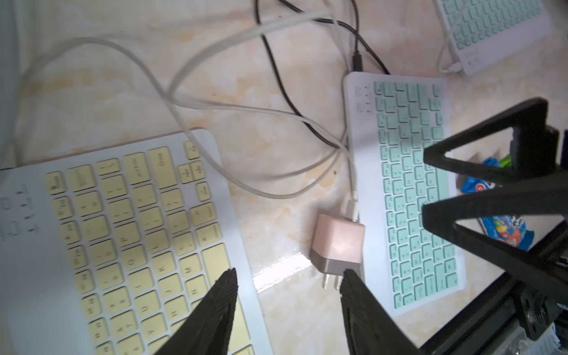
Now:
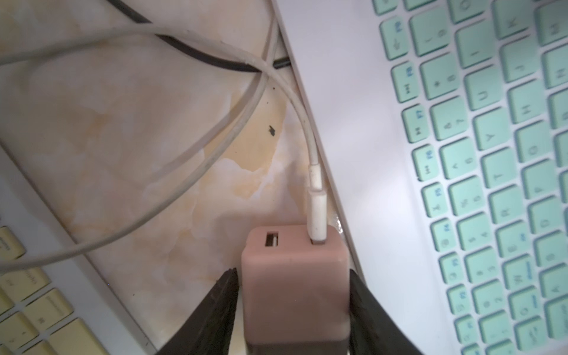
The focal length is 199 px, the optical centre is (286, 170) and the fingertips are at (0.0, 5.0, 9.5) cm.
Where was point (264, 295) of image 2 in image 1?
[336, 237]
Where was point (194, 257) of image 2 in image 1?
[287, 223]
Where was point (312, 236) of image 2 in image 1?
[352, 218]
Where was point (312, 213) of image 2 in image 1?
[354, 210]
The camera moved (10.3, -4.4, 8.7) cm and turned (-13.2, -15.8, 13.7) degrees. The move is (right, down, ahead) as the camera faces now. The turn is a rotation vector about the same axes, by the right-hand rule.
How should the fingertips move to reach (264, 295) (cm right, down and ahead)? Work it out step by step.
Match in image 1: (336, 237)
Lens distortion: small
Corrected for the turn = (336, 237) rotated by (13.2, 15.8, -13.7) degrees = (407, 173)
Shift in x = 407 - 264 = 143 px
Pixels from centre = 407 - 286 = 121 px
Depth = (focal length * move right - pixels from centre * move ahead) / shift = (199 * 10.3 - 121 * 8.7) / 143 = (2049.7 - 1052.7) / 143 = 997 / 143 = 7.0 cm
Right of the camera ≈ -0.8 cm
Down from the camera ≈ 4.1 cm
From the fingertips = (right, down, depth) - fingertips = (-0.8, 4.1, 7.0) - (0.0, 5.0, 9.5) = (-0.8, -0.9, -2.5) cm
Between the fingers? no
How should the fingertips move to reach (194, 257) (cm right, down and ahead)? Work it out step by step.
Match in image 1: (287, 223)
Lens distortion: small
Corrected for the turn = (287, 223) rotated by (13.2, 15.8, -13.7) degrees = (350, 169)
Shift in x = 350 - 194 = 156 px
Pixels from centre = 350 - 286 = 64 px
Depth = (focal length * move right - pixels from centre * move ahead) / shift = (199 * 10.3 - 64 * 8.7) / 156 = (2049.7 - 556.8) / 156 = 1492.9 / 156 = 9.6 cm
Right of the camera ≈ -4.4 cm
Down from the camera ≈ 3.9 cm
From the fingertips = (right, down, depth) - fingertips = (-4.4, 3.9, 9.6) - (0.0, 5.0, 9.5) = (-4.4, -1.1, 0.1) cm
Between the fingers? maybe
